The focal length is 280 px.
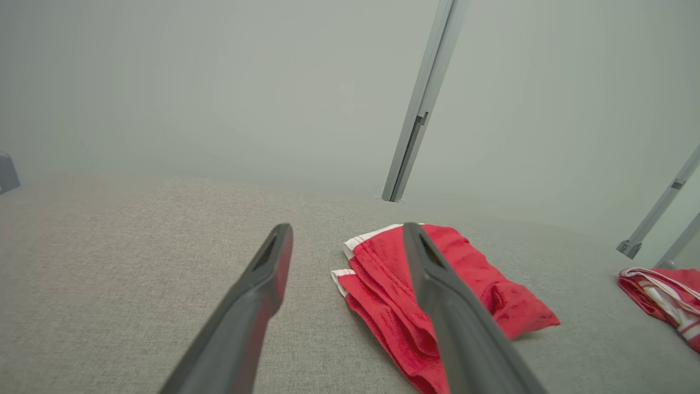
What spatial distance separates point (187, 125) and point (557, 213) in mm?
1103

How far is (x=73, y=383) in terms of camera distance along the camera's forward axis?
160 millimetres

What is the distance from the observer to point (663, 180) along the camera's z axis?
2.901ft

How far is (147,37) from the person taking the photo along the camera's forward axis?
1.842 ft

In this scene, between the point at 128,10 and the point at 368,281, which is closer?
the point at 368,281

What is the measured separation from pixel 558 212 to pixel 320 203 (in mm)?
864

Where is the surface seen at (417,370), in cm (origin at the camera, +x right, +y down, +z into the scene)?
(4.9, 12.4, 20.1)

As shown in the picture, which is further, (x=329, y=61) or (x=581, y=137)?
(x=581, y=137)

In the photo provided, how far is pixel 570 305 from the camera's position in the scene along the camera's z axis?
0.32 meters

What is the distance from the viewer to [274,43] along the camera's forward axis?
0.60 meters

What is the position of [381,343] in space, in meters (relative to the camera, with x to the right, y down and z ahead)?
(0.025, 0.118, 0.226)

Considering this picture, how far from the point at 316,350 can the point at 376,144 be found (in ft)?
1.91

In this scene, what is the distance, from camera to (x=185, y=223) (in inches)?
12.40

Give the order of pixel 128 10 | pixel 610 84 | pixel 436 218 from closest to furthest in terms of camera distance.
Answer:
pixel 436 218 < pixel 128 10 < pixel 610 84

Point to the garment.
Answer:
[479,285]

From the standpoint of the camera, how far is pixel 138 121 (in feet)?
2.07

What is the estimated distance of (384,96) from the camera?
0.68 metres

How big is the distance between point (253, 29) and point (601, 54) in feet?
2.83
